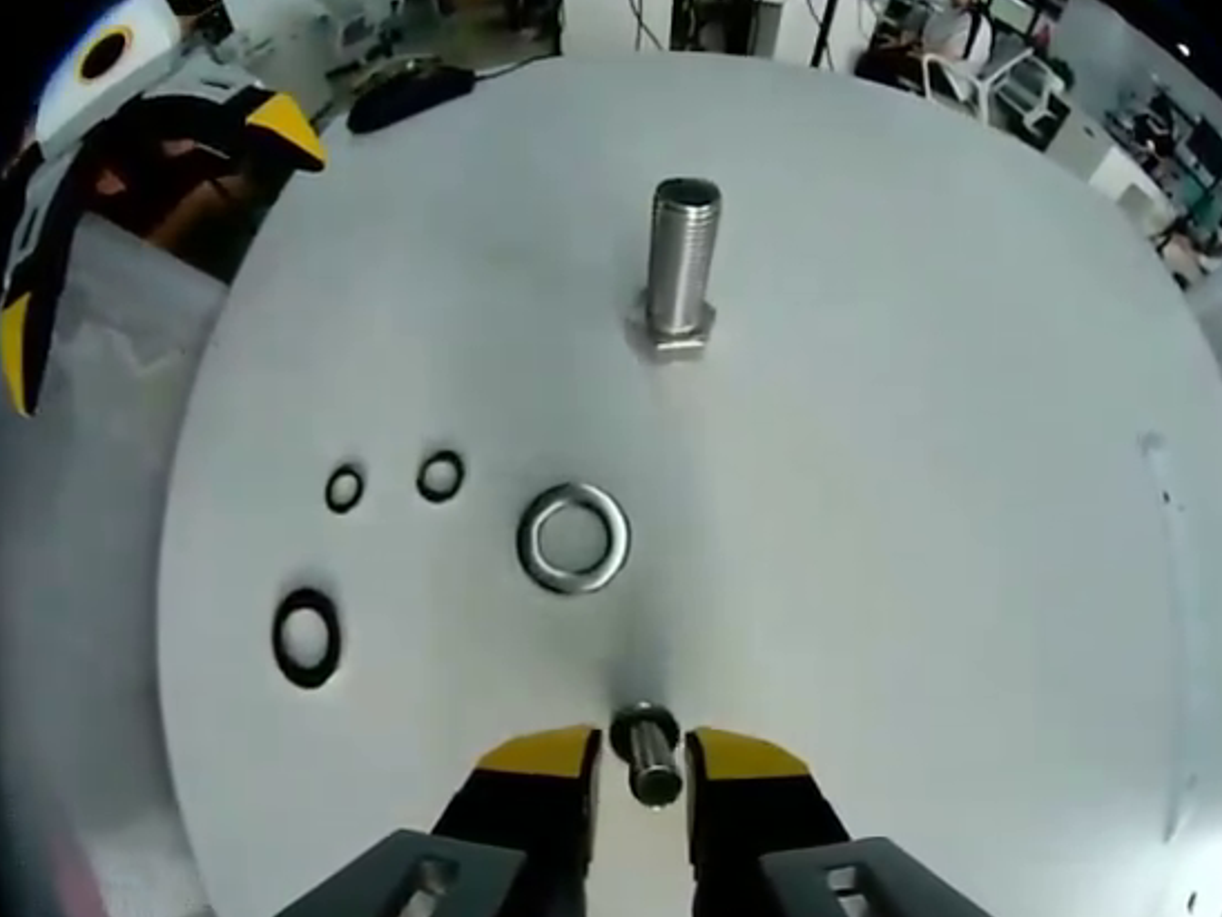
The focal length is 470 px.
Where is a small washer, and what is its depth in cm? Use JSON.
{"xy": [576, 494], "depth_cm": 14.9}
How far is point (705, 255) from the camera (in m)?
0.122
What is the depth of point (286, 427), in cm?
16.3
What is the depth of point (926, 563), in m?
0.142
